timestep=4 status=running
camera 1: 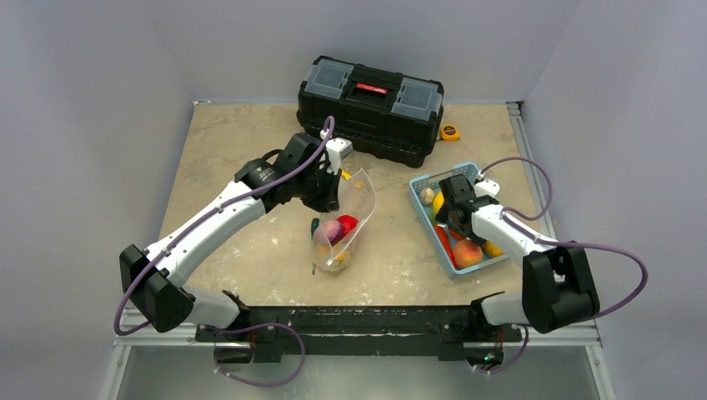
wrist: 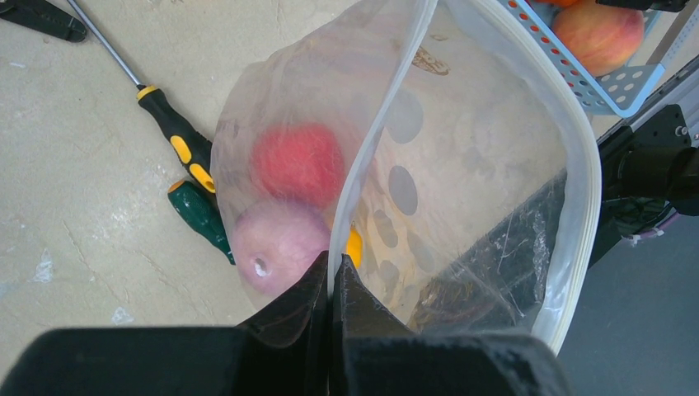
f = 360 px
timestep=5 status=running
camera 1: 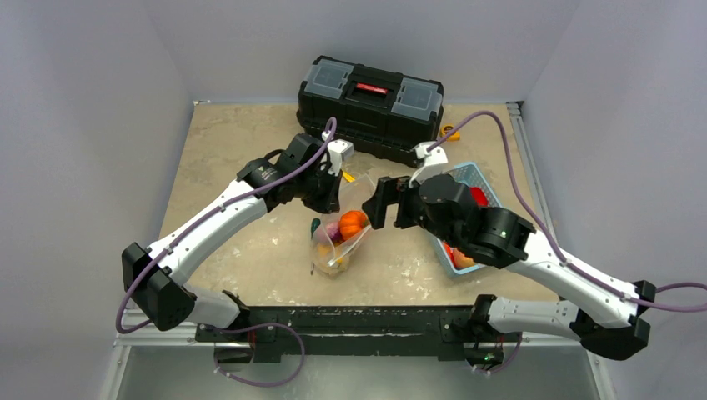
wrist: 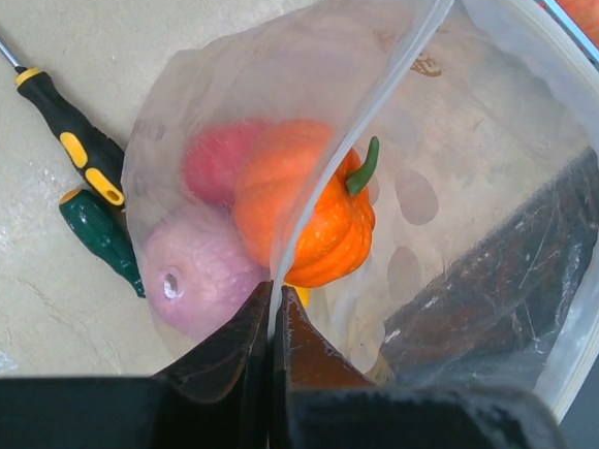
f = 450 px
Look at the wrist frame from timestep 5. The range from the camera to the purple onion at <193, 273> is 8.5 in.
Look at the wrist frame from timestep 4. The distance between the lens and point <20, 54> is 10.3 in.
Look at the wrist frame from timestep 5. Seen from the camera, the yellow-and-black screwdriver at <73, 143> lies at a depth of 10.7 in.
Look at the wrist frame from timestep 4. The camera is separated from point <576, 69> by 12.0 in.
